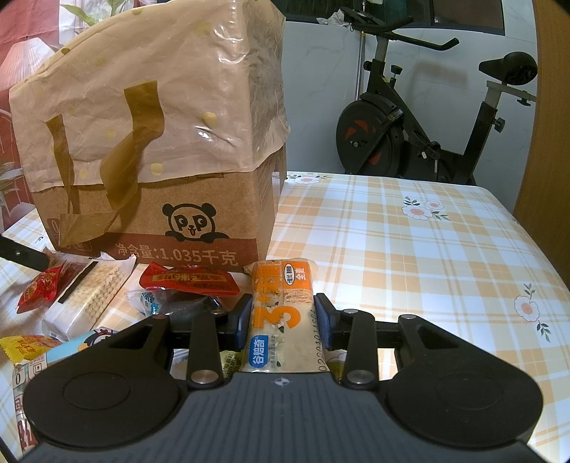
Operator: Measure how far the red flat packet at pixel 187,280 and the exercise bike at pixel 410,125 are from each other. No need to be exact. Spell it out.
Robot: Forty-five inches
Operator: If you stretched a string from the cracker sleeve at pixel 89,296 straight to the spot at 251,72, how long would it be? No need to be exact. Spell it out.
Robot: Eight inches
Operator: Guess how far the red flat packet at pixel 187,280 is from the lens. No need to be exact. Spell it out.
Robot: Seven inches
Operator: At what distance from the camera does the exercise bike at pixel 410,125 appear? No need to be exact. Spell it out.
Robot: Thirty-nine inches
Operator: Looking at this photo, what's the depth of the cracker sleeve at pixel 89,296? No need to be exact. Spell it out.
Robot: Seven inches
